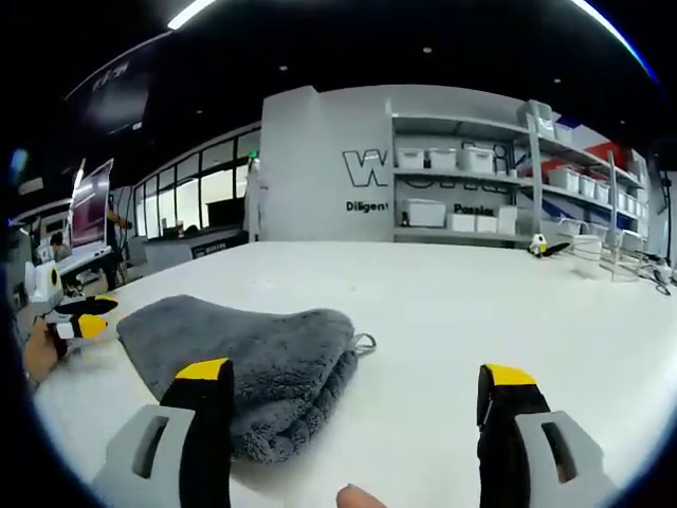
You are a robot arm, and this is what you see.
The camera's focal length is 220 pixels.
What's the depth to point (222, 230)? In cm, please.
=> 226.7 cm from the camera.
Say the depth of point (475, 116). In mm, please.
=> Close to 2014 mm.
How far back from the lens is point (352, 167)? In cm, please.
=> I'd estimate 253.0 cm.
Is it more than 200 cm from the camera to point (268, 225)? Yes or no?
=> yes
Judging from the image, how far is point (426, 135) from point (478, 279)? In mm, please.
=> I'd say 2419 mm.
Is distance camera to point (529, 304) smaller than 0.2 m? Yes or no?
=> no
